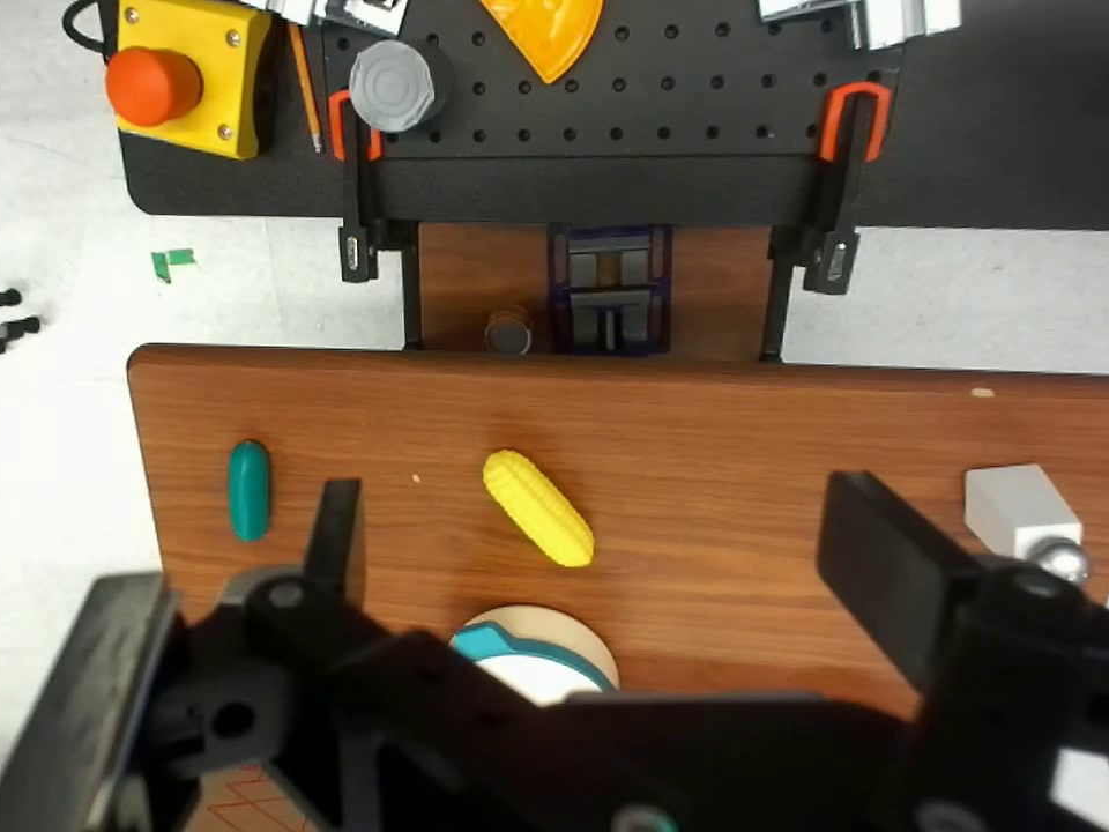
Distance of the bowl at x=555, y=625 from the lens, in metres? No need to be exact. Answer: 0.55 metres
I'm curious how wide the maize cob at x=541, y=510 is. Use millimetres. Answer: 34 millimetres
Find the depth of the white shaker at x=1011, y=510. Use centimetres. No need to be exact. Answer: 44 centimetres
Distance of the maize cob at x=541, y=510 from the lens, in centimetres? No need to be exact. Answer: 50 centimetres
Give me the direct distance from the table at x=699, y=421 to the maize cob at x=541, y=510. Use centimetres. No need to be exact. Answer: 11 centimetres
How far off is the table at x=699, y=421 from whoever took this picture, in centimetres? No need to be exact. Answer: 50 centimetres
